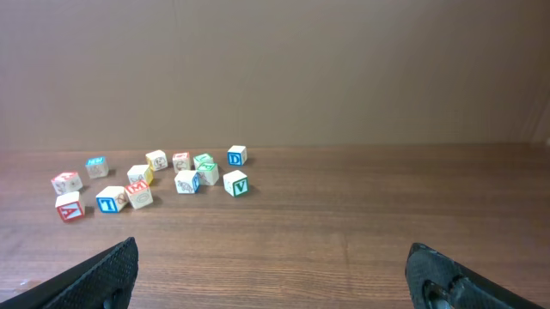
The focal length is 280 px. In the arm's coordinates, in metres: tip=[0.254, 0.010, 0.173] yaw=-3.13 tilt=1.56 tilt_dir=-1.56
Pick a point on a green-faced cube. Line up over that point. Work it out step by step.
Green-faced cube: at (235, 179)
Spot straight below the gripper: below the image
Gap right in the image ≈ -0.067 m
Gap up in the image ≈ 0.319 m
Image right, in the arm's axes = (cos(yaw), sin(yaw)) = (cos(-3.13), sin(-3.13)) = (-1.000, -0.012)
Image up, in the arm's axes = (-sin(yaw), cos(yaw)) = (0.012, -1.000)
Move = gap right * image right + gap up * image up = -0.067 * (-1.000, -0.012) + 0.319 * (0.012, -1.000) = (0.071, -0.318) m
New position = tip + move = (0.254, 0.010) + (0.071, -0.318) = (0.325, -0.308) m
Length of the move = sqrt(0.071^2 + (-0.318)^2) = 0.326 m
Lined up before moving (within 0.02 m)? 0.326 >= 0.02, so no
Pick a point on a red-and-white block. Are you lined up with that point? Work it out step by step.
Red-and-white block: at (70, 206)
Spot straight below the gripper: below the image
Gap right in the image ≈ -0.313 m
Gap up in the image ≈ 0.269 m
Image right, in the arm's axes = (cos(yaw), sin(yaw)) = (cos(-3.13), sin(-3.13)) = (-1.000, -0.012)
Image up, in the arm's axes = (-sin(yaw), cos(yaw)) = (0.012, -1.000)
Move = gap right * image right + gap up * image up = -0.313 * (-1.000, -0.012) + 0.269 * (0.012, -1.000) = (0.316, -0.265) m
New position = tip + move = (0.254, 0.010) + (0.316, -0.265) = (0.570, -0.255) m
Length of the move = sqrt(0.316^2 + (-0.265)^2) = 0.412 m
Lined up (within 0.02 m)? 0.412 >= 0.02, so no
